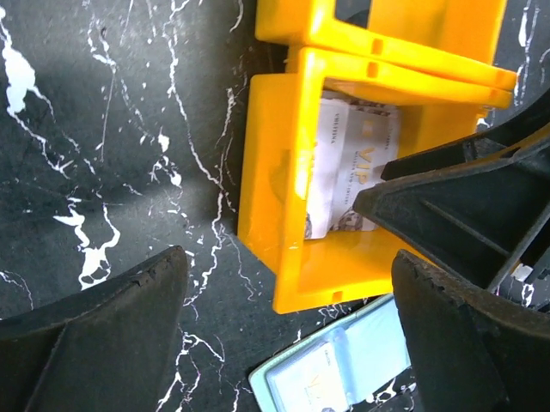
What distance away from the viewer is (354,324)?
12.15 inches

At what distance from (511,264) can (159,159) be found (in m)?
0.183

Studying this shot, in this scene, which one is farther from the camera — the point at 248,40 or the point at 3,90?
the point at 248,40

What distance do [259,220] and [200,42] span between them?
100 millimetres

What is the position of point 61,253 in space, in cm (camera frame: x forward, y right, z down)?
(20.1, -11.3, 2.5)

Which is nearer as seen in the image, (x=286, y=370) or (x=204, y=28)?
(x=204, y=28)

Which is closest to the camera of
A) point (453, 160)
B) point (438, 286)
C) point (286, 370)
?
point (438, 286)

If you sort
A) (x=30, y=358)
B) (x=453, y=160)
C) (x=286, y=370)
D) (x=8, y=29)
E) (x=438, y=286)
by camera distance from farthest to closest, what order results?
(x=286, y=370) → (x=453, y=160) → (x=8, y=29) → (x=438, y=286) → (x=30, y=358)

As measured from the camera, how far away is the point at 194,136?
21.4 centimetres

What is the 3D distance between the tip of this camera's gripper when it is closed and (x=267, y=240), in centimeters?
4.6

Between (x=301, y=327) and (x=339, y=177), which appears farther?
(x=301, y=327)

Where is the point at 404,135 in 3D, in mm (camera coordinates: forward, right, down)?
(268, 95, -52)

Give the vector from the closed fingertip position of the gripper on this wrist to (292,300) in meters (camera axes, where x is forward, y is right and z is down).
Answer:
(0.027, 0.003, 0.026)

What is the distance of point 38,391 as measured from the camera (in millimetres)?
65

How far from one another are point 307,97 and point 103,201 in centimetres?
12.4

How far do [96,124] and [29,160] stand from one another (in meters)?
0.035

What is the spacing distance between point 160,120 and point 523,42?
0.316m

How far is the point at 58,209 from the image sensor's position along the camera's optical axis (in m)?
0.194

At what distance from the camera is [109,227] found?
20.8 cm

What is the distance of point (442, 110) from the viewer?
24.7 centimetres

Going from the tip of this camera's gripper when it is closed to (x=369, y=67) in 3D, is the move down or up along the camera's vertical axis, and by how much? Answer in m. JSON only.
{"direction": "up", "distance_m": 0.081}

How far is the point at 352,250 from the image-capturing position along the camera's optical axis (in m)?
0.238

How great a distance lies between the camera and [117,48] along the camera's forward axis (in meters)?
0.185

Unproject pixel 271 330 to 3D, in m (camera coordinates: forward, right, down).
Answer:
(0.280, -0.002, 0.094)

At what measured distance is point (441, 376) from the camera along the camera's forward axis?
0.317 ft

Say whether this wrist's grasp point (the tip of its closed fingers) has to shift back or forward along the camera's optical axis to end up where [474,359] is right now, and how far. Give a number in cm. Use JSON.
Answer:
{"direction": "back", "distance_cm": 7.0}

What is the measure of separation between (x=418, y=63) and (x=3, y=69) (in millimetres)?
186
